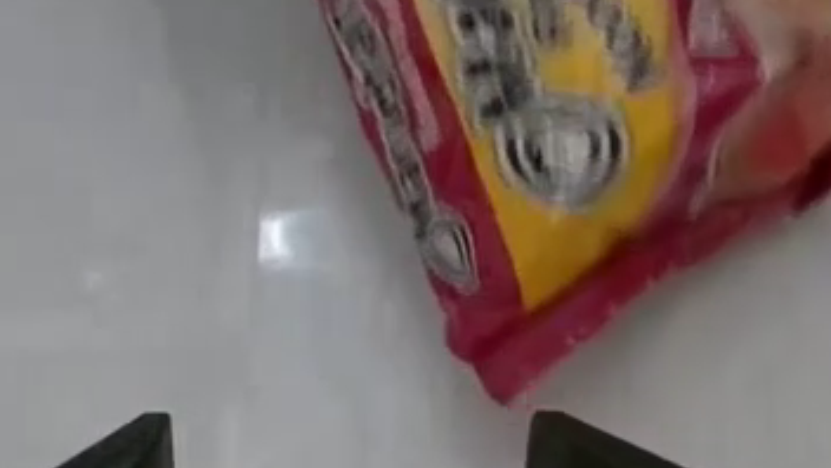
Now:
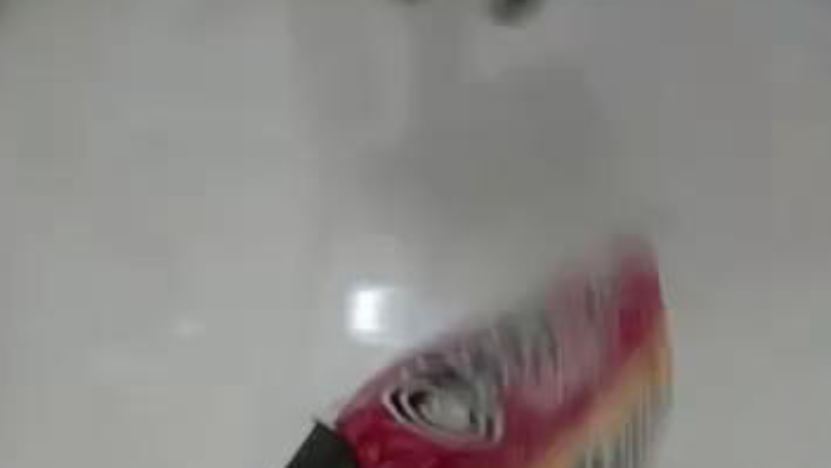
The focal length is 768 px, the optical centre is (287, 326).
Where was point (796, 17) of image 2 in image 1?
out of view
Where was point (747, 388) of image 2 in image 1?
hidden
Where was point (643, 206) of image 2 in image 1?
hidden
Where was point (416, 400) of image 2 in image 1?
on the gripper
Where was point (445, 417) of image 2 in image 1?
moved
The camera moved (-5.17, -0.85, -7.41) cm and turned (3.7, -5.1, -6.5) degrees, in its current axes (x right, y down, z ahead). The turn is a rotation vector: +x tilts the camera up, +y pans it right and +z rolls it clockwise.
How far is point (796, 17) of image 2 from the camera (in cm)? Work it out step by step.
Match in image 1: out of view, so can't triangulate
Depth by eye ≈ 31.4 cm
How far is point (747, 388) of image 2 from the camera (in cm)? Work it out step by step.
Match in image 1: hidden, so can't triangulate
Depth by eye ≈ 24.3 cm
